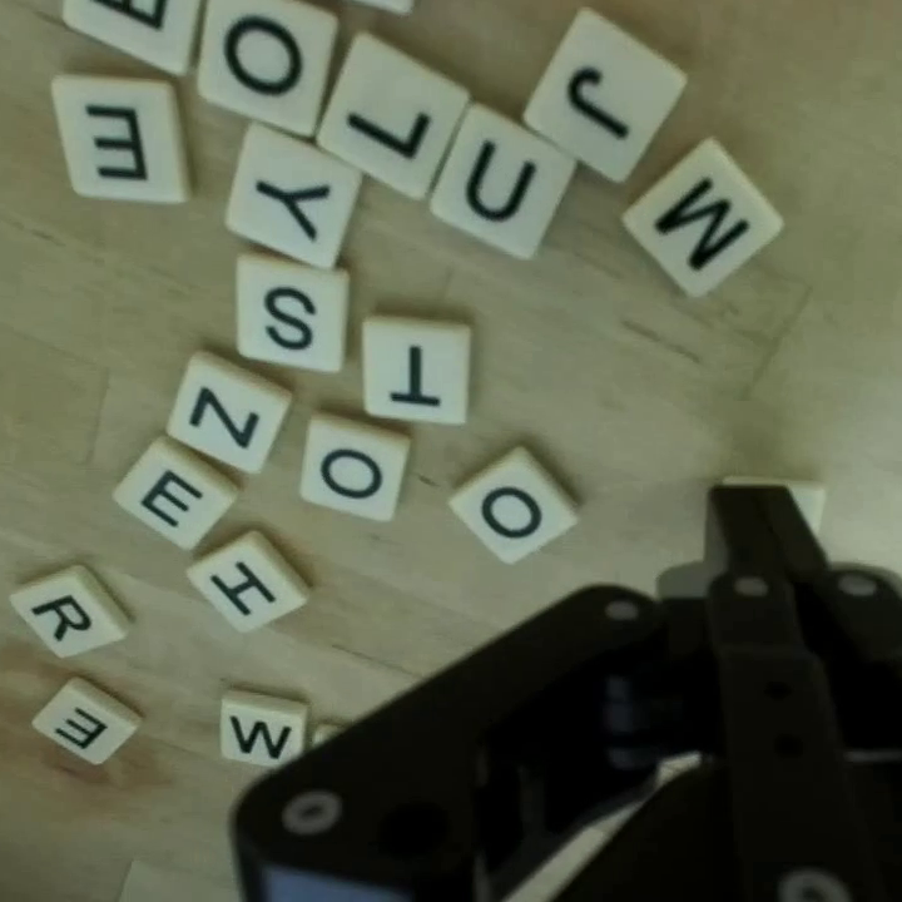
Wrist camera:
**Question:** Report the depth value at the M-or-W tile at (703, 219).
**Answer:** I'd estimate 145mm.

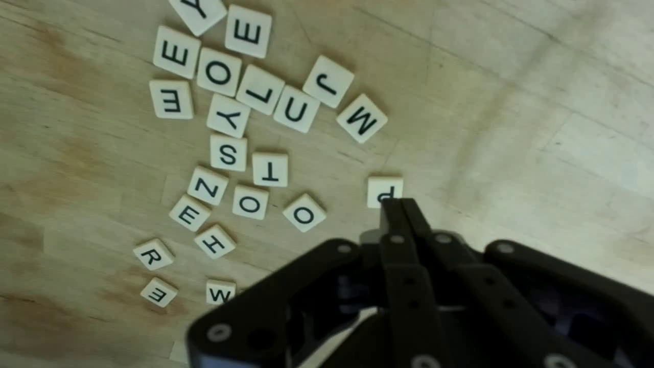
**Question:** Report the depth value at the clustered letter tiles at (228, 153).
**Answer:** I'd estimate 196mm.

